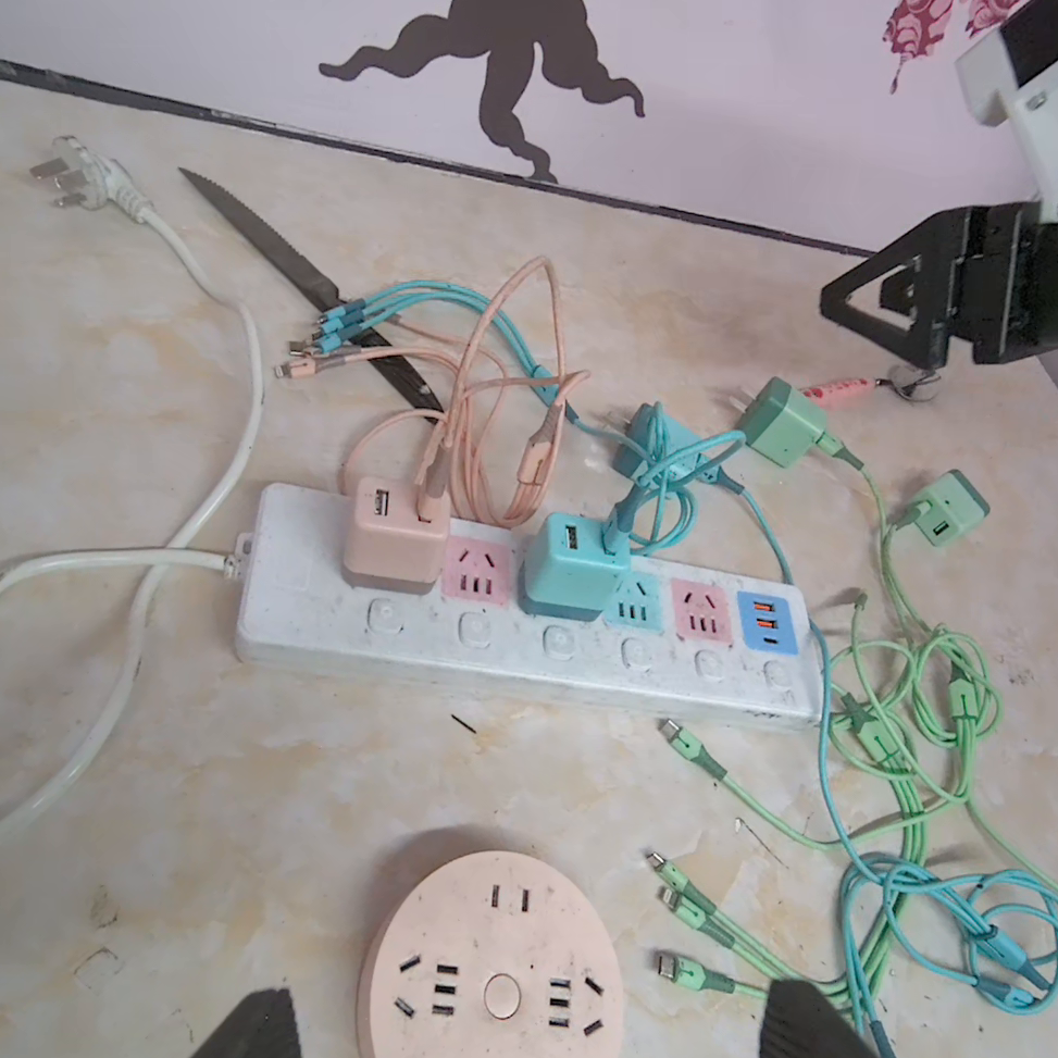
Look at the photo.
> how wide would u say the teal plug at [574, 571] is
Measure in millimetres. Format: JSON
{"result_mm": 45}
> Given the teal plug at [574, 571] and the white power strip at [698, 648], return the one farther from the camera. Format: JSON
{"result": "white power strip"}
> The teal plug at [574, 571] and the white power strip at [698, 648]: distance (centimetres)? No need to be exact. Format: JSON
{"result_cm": 10}
